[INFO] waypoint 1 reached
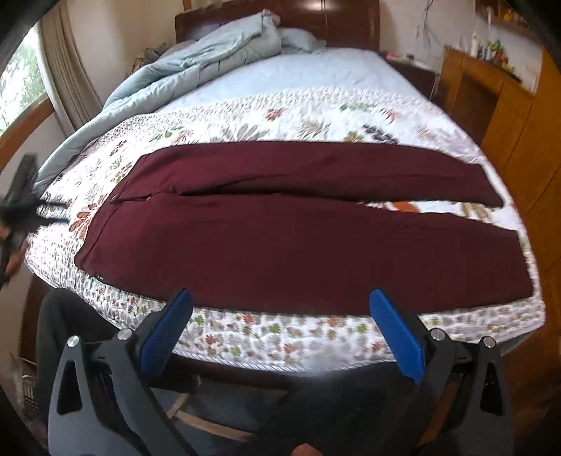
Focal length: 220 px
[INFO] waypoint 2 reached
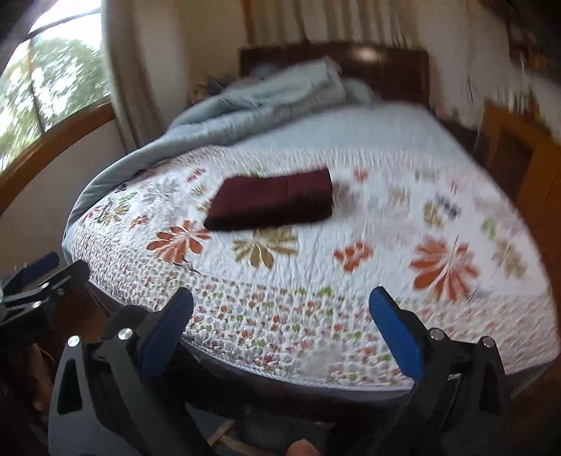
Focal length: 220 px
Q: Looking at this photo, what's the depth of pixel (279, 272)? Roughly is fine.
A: about 0.40 metres
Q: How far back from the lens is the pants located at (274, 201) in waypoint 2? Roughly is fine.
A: about 0.50 metres
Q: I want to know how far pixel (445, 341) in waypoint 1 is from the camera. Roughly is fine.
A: about 0.06 metres
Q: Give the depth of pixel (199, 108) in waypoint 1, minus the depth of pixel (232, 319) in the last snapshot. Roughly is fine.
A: 0.27 metres
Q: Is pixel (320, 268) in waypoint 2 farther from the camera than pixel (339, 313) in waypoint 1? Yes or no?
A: yes
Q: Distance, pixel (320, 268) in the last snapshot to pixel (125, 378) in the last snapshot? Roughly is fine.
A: about 0.37 metres
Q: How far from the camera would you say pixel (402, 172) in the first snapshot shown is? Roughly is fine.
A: about 0.28 metres
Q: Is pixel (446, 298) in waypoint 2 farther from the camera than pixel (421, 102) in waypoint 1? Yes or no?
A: no
